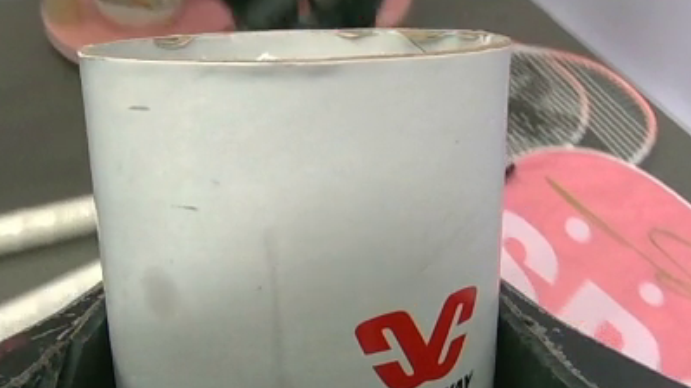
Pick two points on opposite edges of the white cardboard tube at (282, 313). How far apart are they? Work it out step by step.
Actual size ≈ 5.4 cm
Endpoints: (108, 313), (496, 313)
Size in pixels = 496 - 108 = 388 px
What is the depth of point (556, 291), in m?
0.500
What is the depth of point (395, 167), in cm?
7.7
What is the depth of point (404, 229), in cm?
8.0
